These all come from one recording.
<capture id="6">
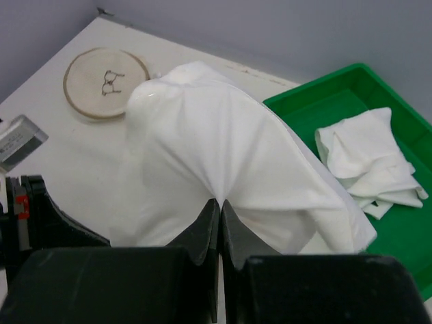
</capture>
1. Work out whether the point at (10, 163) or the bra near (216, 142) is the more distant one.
point at (10, 163)
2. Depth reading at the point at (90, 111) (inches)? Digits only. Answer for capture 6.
20.3
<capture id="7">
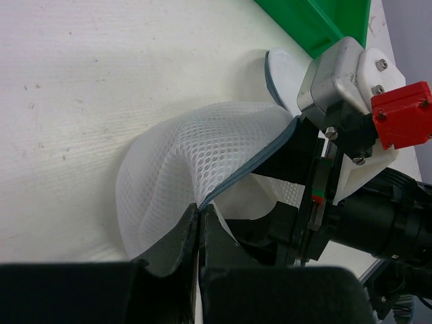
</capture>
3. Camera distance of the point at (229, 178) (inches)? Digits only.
5.8
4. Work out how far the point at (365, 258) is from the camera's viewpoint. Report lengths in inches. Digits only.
17.8
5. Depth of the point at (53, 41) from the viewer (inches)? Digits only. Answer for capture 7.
8.3
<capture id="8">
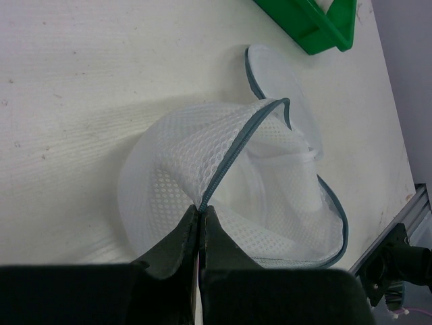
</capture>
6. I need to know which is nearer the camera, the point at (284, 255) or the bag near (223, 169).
bag near (223, 169)
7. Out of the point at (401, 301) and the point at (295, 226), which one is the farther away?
point at (401, 301)
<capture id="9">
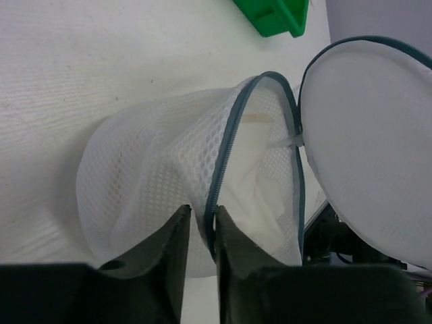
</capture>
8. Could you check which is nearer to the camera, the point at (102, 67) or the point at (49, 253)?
point at (49, 253)
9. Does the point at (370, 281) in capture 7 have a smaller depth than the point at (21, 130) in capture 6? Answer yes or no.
no
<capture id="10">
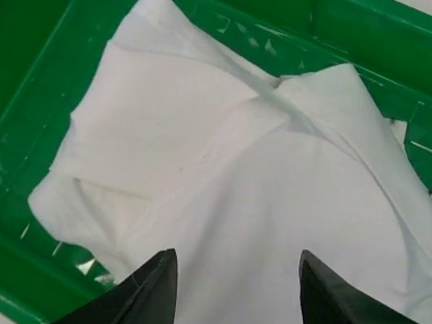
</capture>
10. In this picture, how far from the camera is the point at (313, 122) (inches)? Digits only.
9.6
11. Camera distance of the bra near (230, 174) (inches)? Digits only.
9.2
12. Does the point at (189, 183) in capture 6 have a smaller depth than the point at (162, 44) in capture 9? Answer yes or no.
yes
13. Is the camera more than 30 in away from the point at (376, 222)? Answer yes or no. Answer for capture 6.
no
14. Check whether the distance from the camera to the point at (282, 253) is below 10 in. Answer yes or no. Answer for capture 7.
yes
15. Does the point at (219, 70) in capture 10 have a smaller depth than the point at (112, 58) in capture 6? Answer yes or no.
yes
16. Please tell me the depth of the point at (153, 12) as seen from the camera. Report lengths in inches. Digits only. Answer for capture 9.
10.6
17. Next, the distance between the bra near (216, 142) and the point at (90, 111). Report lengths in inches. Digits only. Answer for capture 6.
17.2
